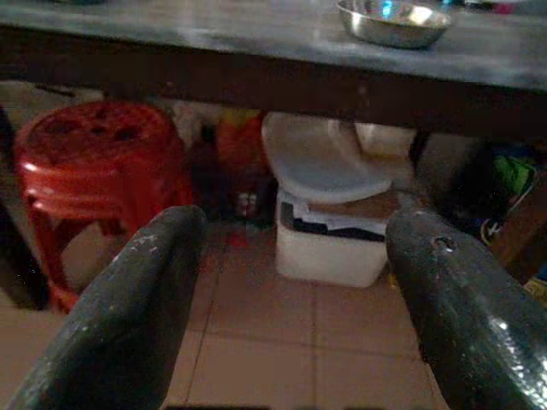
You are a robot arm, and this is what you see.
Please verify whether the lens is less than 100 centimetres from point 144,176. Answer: yes
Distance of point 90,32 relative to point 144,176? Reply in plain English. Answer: Between point 144,176 and point 90,32, the distance is 28 centimetres.
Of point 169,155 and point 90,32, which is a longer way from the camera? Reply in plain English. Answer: Of the two, point 169,155 and point 90,32, the farther is point 169,155.
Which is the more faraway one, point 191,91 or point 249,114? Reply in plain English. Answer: For point 191,91 versus point 249,114, the deeper object is point 249,114.
